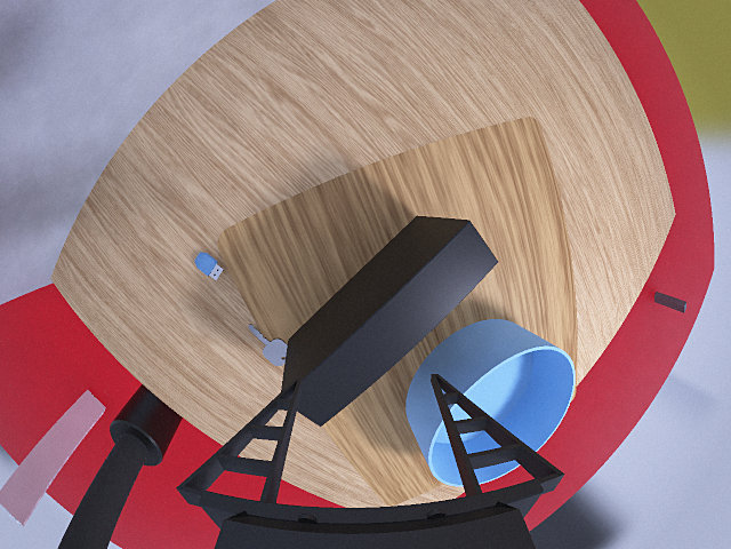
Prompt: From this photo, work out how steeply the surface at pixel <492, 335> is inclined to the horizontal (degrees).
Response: 89

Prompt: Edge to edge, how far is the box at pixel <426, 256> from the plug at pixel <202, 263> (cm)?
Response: 9

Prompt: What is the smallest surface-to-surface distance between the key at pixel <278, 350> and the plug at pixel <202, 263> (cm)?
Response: 6

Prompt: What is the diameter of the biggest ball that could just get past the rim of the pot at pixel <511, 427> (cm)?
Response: 20

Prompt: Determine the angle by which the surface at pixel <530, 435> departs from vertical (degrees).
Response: 1

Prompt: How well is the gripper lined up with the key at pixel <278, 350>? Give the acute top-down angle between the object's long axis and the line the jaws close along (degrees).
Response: 52

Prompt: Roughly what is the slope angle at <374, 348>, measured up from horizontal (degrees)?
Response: 0

